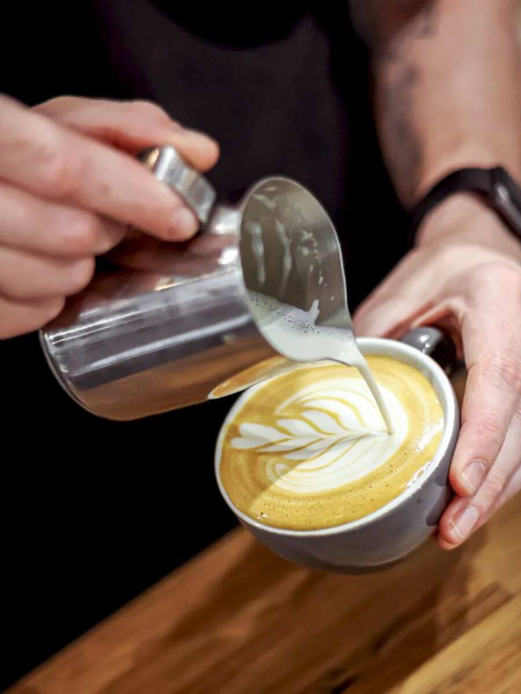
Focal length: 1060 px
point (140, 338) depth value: 35.6 cm
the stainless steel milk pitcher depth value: 34.1 cm
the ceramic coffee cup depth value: 38.8 cm
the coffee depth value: 44.0 cm
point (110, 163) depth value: 32.4 cm
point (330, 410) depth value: 46.2 cm
